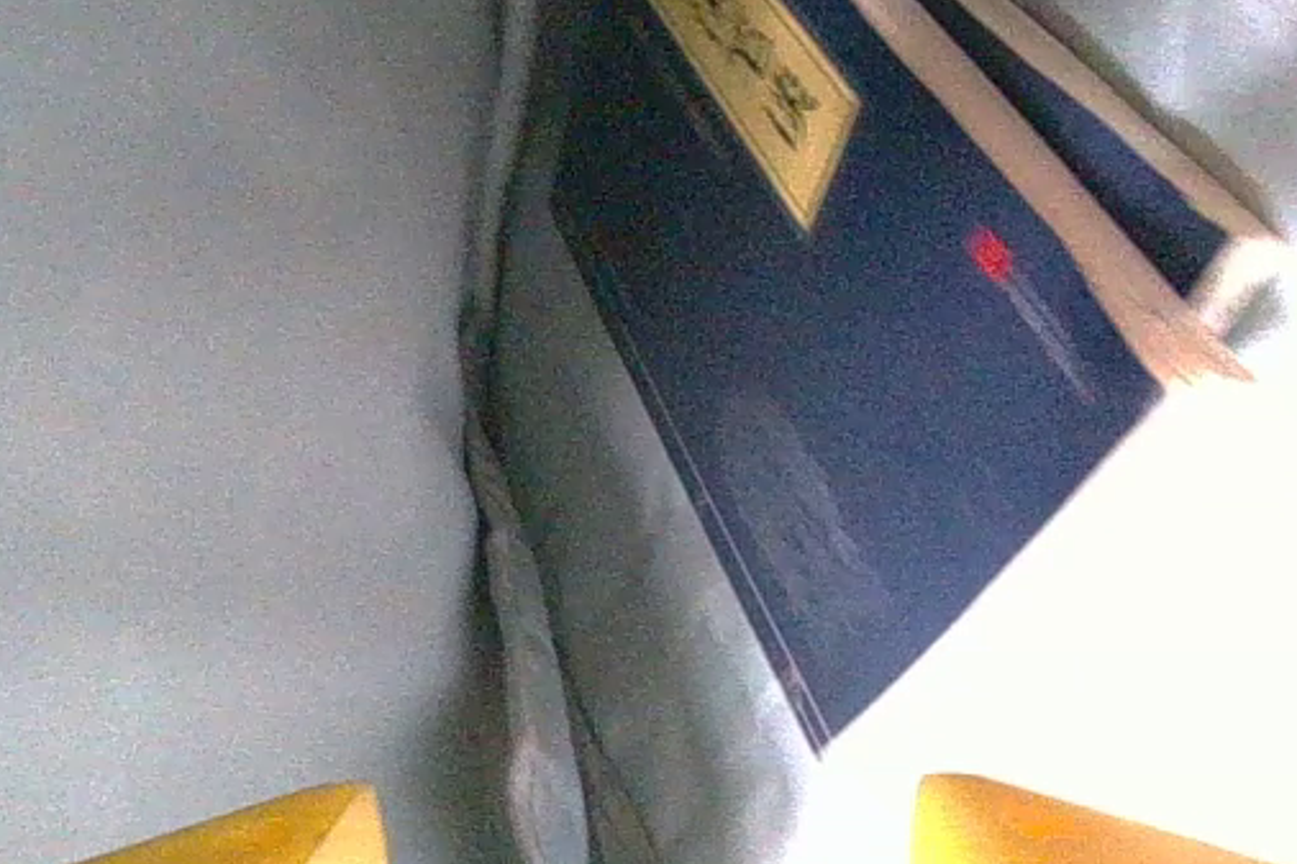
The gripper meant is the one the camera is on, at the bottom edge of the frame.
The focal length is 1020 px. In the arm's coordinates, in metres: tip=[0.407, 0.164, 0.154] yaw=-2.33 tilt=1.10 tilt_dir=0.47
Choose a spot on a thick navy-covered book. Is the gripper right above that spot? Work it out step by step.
Thick navy-covered book: pixel (836, 247)
Spot straight below the gripper: (1213, 656)
Gap right in the image ≈ -0.073 m
Gap up in the image ≈ 0.056 m
Image right, in the arm's axes = (cos(yaw), sin(yaw)) = (cos(-2.33), sin(-2.33)) = (-0.688, -0.725)
Image up, in the arm's axes = (-sin(yaw), cos(yaw)) = (0.725, -0.688)
Move = gap right · image right + gap up · image up = -0.073 · (-0.688, -0.725) + 0.056 · (0.725, -0.688) = (0.091, 0.014) m
New position = tip + move = (0.407, 0.164) + (0.091, 0.014) = (0.498, 0.178) m
Length of the move = √(0.091² + 0.014²) = 0.092 m
Lined up (within 0.02 m)? 0.092 ≥ 0.02, so no
